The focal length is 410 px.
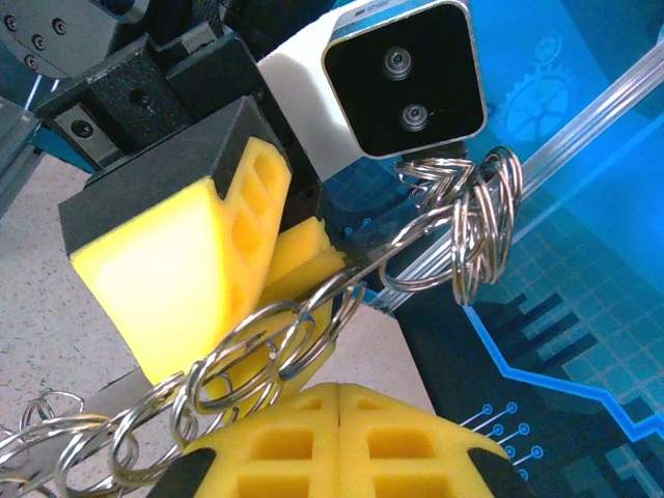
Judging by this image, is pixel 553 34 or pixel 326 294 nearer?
pixel 326 294

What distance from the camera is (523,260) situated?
76.9 centimetres

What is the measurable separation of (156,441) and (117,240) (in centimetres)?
35.7

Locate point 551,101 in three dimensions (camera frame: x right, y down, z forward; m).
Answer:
(0.391, -0.273, 0.722)

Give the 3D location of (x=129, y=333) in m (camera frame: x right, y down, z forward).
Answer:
(-0.040, 0.016, 0.079)

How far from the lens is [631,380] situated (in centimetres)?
57.0

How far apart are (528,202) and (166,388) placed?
86.1 centimetres

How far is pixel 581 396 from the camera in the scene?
0.606 metres

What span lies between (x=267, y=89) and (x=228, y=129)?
0.032 metres

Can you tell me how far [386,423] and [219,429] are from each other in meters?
0.029

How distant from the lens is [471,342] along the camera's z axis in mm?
777

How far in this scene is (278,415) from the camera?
7.4cm

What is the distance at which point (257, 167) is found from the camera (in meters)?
0.103

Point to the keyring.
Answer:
(312,327)

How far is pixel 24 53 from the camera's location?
180mm

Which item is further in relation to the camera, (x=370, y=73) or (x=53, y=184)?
(x=53, y=184)

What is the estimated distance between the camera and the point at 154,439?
0.368 metres

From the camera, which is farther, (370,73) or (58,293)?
(58,293)
